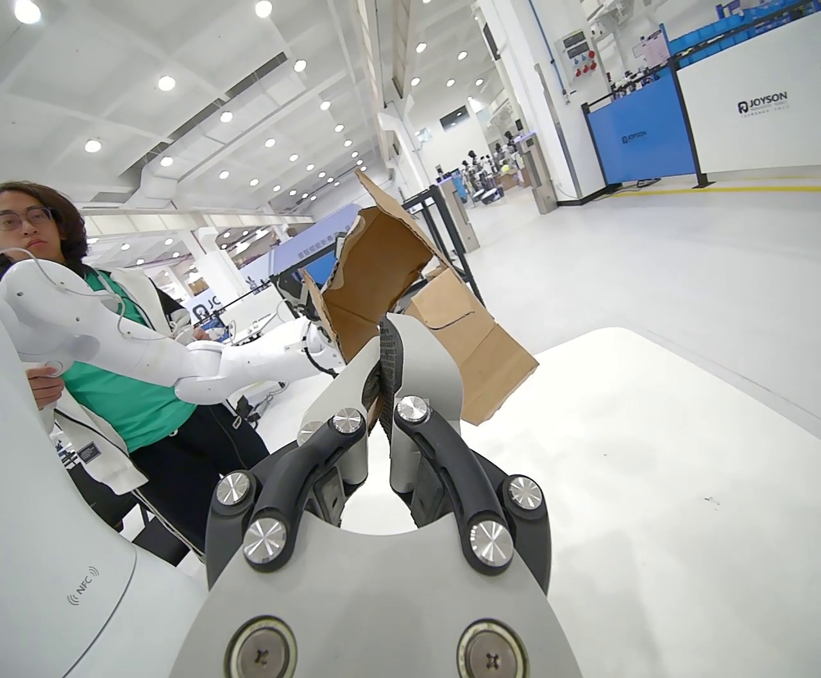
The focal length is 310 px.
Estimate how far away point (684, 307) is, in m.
1.449
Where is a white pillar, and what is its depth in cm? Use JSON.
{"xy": [526, 31], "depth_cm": 311.7}
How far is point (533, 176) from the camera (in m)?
4.166
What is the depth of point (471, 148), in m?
5.701
